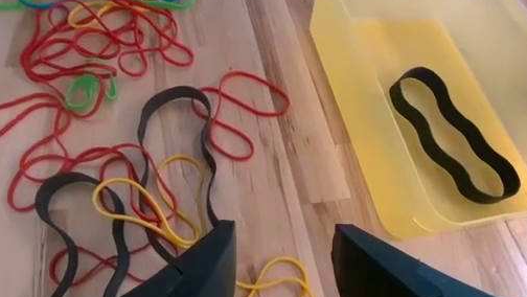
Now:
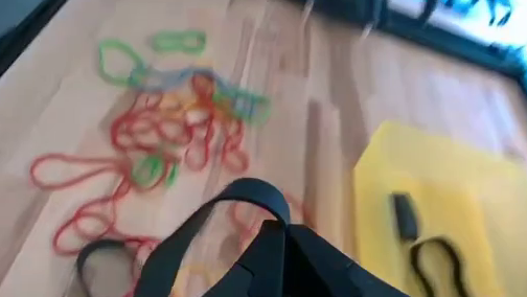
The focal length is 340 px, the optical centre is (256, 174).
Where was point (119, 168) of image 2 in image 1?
[49, 102]
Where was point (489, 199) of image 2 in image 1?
[456, 16]
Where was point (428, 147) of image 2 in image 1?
out of view
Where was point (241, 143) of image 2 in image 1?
[177, 35]
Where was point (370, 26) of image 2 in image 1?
out of view
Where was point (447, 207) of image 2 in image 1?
[415, 38]
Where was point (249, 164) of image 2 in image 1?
[194, 54]
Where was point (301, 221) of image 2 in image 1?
[269, 95]
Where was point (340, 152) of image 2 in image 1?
[289, 13]
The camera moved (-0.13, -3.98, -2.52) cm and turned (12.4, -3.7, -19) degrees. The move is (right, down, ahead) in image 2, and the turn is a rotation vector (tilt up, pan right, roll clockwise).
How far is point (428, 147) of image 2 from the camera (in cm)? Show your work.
Same point in image 1: out of view, so can't triangulate
Estimated depth ≈ 37.1 cm
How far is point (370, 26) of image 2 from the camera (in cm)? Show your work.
Same point in image 1: out of view, so can't triangulate
Estimated depth ≈ 56.4 cm
